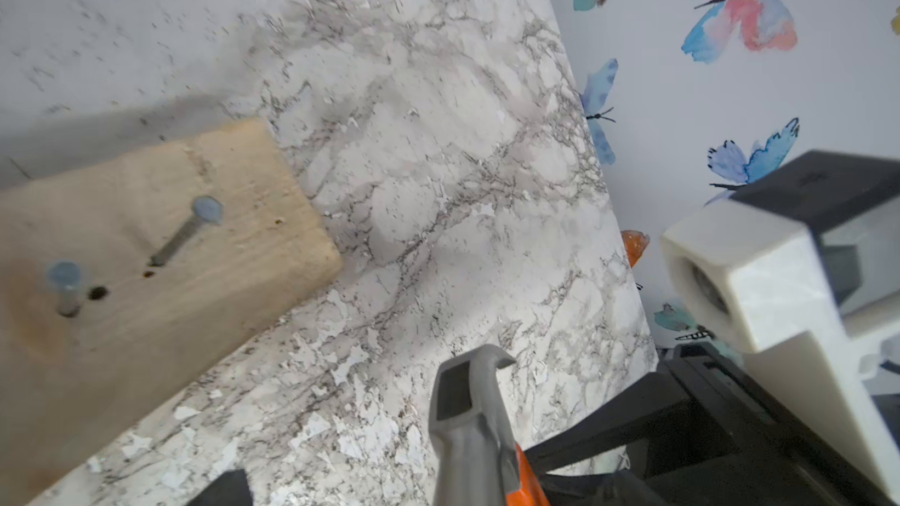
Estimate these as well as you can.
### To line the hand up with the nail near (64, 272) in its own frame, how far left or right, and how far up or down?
Left 117 millimetres / up 35 millimetres.

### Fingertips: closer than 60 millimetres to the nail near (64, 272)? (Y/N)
N.

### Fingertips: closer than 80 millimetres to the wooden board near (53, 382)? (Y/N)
N.

